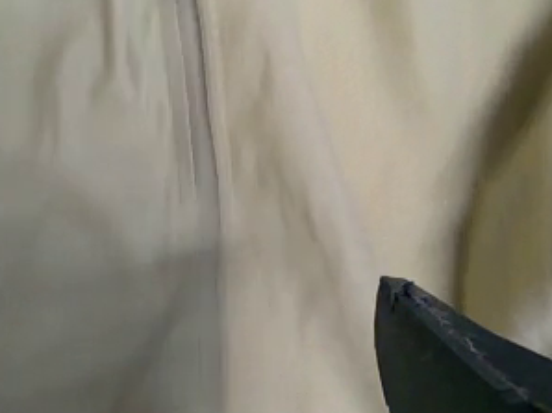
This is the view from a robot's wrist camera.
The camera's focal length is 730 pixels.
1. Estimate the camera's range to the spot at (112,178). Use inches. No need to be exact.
Estimated at 7 in.
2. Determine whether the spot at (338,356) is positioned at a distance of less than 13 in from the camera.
yes
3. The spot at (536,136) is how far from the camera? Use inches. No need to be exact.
The depth is 10 in.
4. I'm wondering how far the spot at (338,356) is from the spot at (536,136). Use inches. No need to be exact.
About 4 in.
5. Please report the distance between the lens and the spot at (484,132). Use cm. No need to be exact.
Roughly 25 cm from the viewpoint.
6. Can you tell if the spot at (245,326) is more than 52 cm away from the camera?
no
